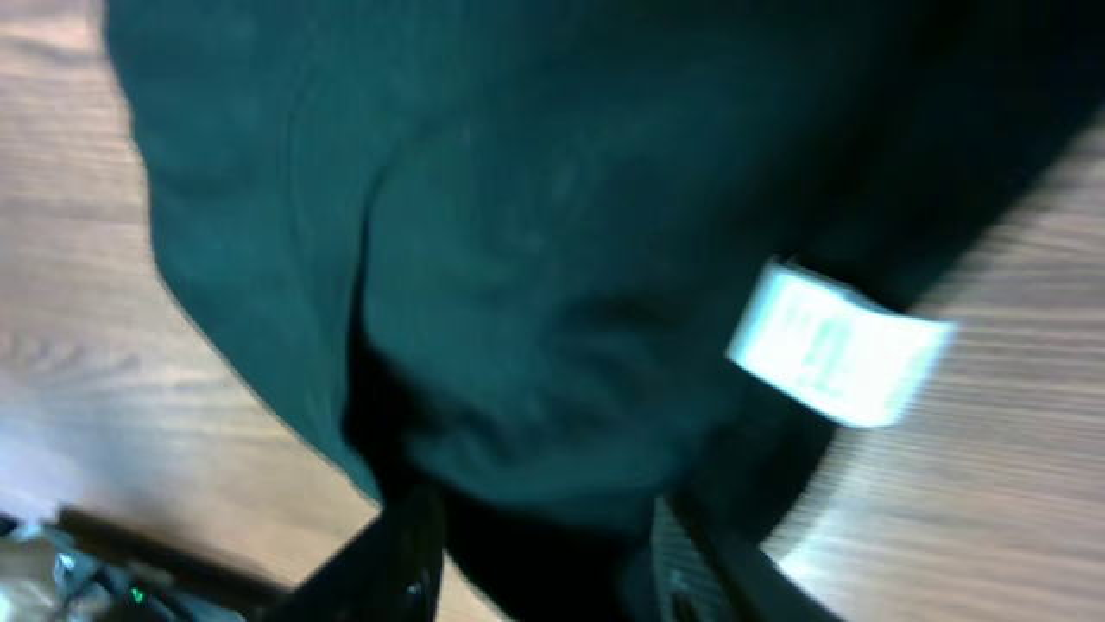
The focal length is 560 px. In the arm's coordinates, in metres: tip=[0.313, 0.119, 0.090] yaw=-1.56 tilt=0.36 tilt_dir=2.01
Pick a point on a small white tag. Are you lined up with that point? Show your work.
Small white tag: pixel (838, 351)
Where the gripper would land: (648, 267)
Gap right in the picture ≈ 0.054 m
Gap up in the picture ≈ -0.009 m
Picture right, in the arm's axes = (cos(yaw), sin(yaw)) = (cos(-1.56), sin(-1.56)) = (0.011, -1.000)
Picture up, in the arm's axes = (-sin(yaw), cos(yaw)) = (1.000, 0.011)
Move = gap right * picture right + gap up * picture up = 0.054 * (0.011, -1.000) + (-0.009) * (1.000, 0.011) = (-0.008, -0.054) m
Goal = tip + move = (0.313, 0.119) + (-0.008, -0.054) = (0.305, 0.065) m
Distance to move = sqrt((-0.008)^2 + (-0.054)^2) = 0.055 m
Lined up (within 0.02 m)? 0.055 >= 0.02, so no
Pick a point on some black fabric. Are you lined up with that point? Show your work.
Black fabric: pixel (486, 189)
Where the gripper would land: (648, 267)
Gap right in the picture ≈ -0.052 m
Gap up in the picture ≈ 0.018 m
Picture right, in the arm's axes = (cos(yaw), sin(yaw)) = (cos(-1.56), sin(-1.56)) = (0.011, -1.000)
Picture up, in the arm's axes = (-sin(yaw), cos(yaw)) = (1.000, 0.011)
Move = gap right * picture right + gap up * picture up = -0.052 * (0.011, -1.000) + 0.018 * (1.000, 0.011) = (0.017, 0.052) m
Goal = tip + move = (0.313, 0.119) + (0.017, 0.052) = (0.330, 0.171) m
Distance to move = sqrt(0.017^2 + 0.052^2) = 0.055 m
Lined up (within 0.02 m)? 0.055 >= 0.02, so no
